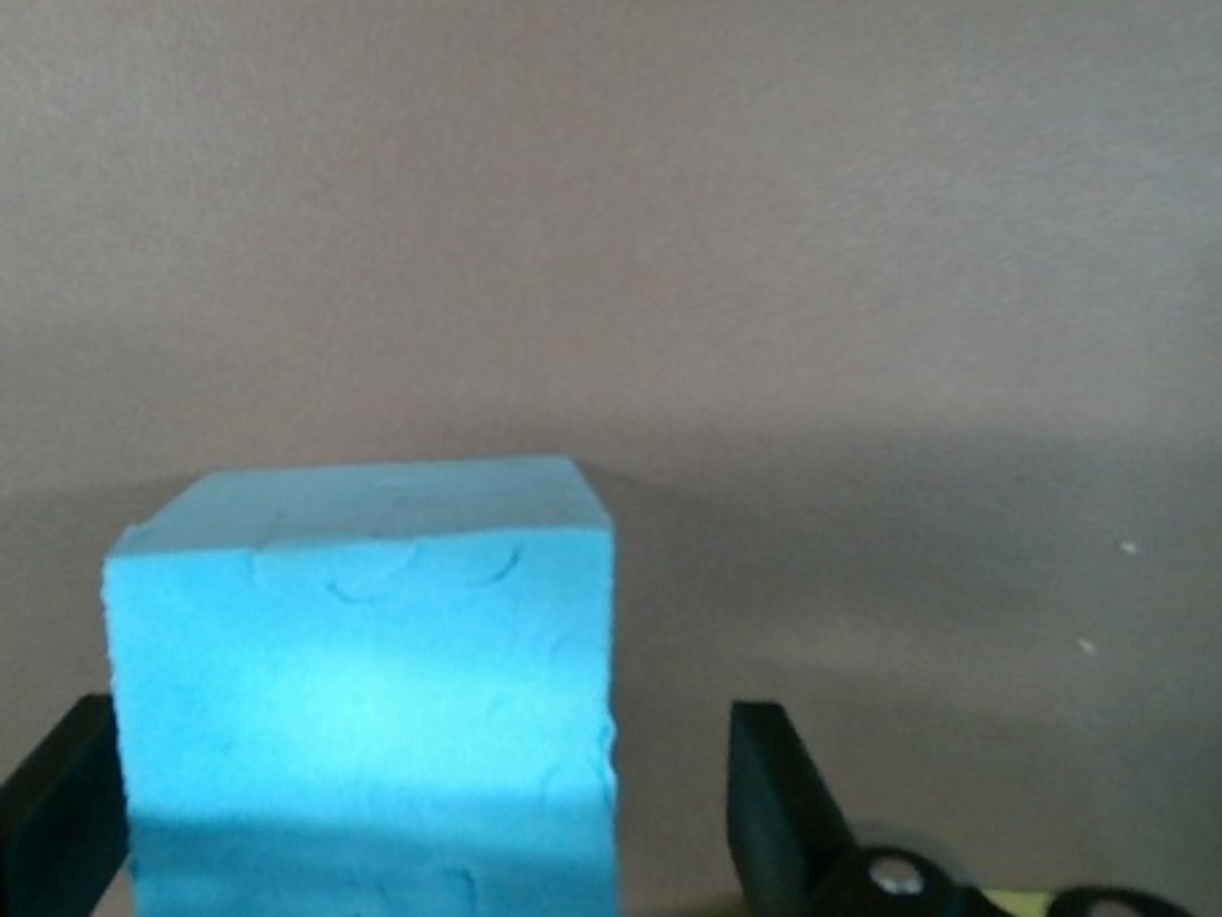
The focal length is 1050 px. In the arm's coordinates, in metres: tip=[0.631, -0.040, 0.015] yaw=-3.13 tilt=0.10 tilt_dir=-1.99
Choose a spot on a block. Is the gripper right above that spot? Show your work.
Block: pixel (362, 654)
Going straight down, the gripper lands at: (442, 726)
Offset right in the picture: about -0.009 m
Offset up in the picture: about 0.025 m
Picture right, in the arm's axes = (cos(yaw), sin(yaw)) = (cos(-3.13), sin(-3.13)) = (-1.000, -0.012)
Picture up, in the arm's axes = (-sin(yaw), cos(yaw)) = (0.012, -1.000)
Move = offset right * picture right + offset up * picture up = -0.009 * (-1.000, -0.012) + 0.025 * (0.012, -1.000) = (0.009, -0.025) m
Target = tip + move = (0.631, -0.040) + (0.009, -0.025) = (0.640, -0.065) m
Length of the move = sqrt(0.009^2 + (-0.025)^2) = 0.027 m
Lined up (within 0.02 m)? 0.027 >= 0.02, so no
